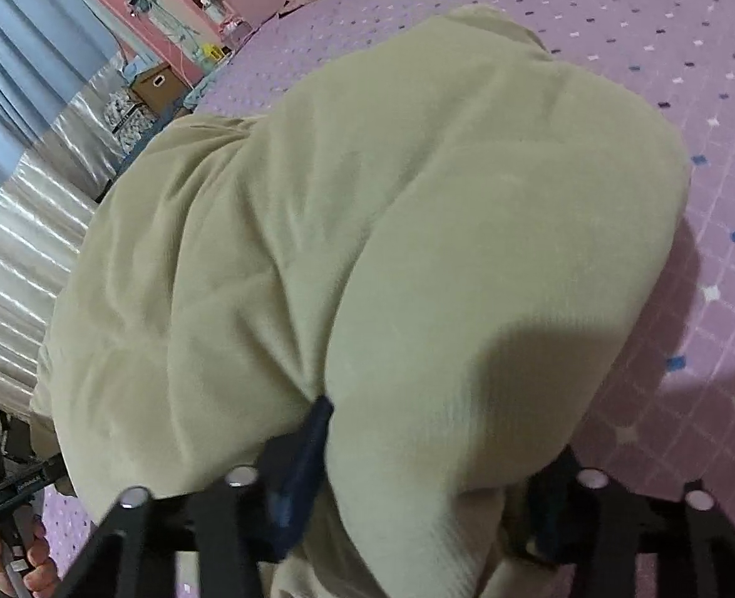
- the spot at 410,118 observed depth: 11.1 cm
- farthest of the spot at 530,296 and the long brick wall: No long brick wall in view
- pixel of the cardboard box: 154,85
